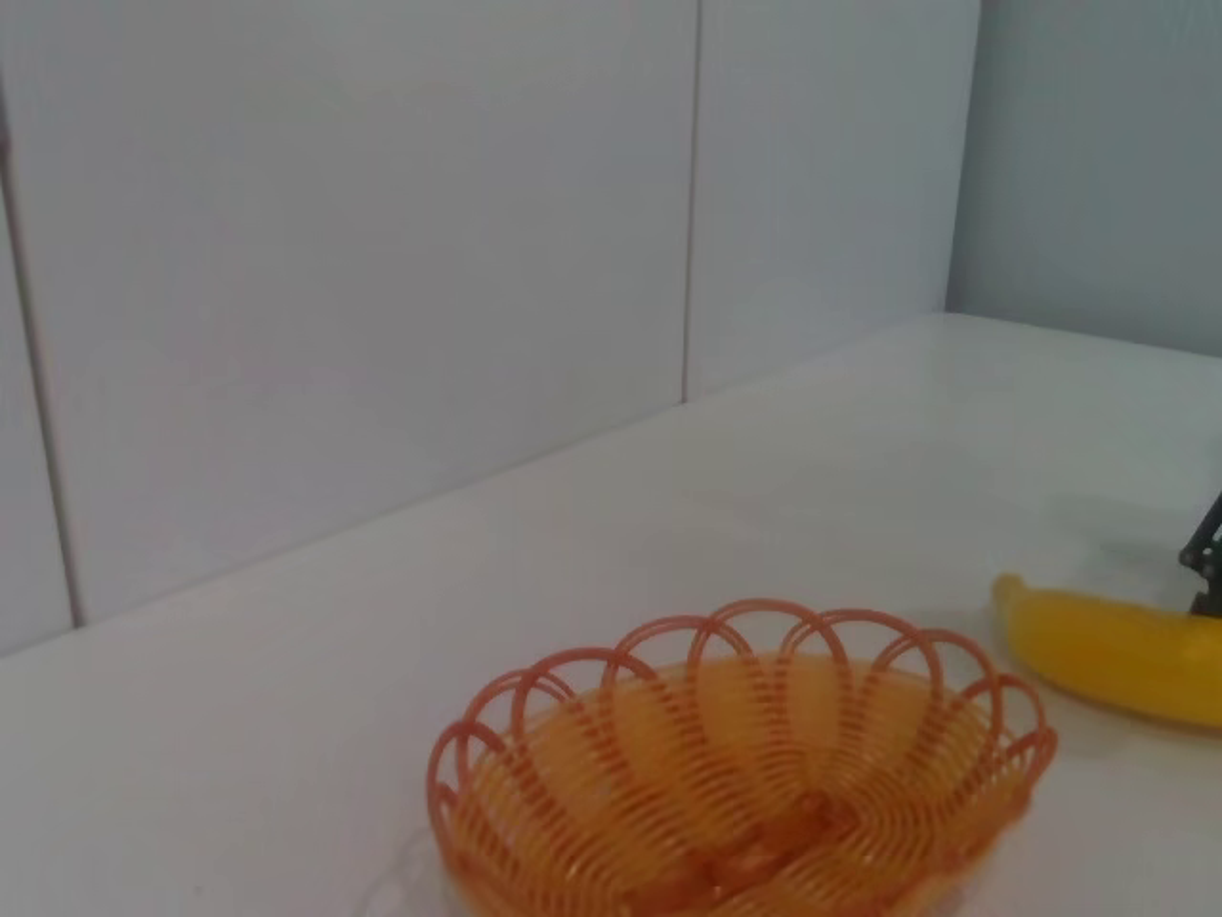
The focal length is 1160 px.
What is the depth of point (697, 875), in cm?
30.6
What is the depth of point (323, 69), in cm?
45.5
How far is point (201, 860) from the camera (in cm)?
32.9
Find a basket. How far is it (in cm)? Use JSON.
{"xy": [745, 786], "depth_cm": 33.1}
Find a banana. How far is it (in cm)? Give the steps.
Position in the image: (1117, 648)
Endpoints: (1097, 702), (1119, 603)
Apparent span = sqrt((1119 - 1097)**2 + (702 - 603)**2) = 101 px
Real span ~ 3.5 cm
Distance = focal length * real span / apparent span = 1160 * 3.5 / 101 = 40.2 cm
